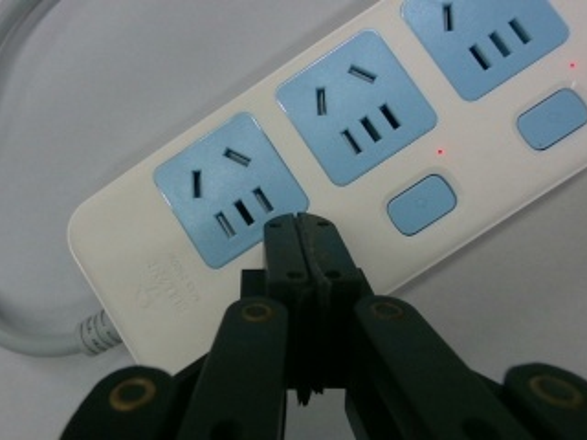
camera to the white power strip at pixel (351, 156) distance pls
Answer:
0.112 m
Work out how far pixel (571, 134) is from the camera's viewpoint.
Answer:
0.112 m
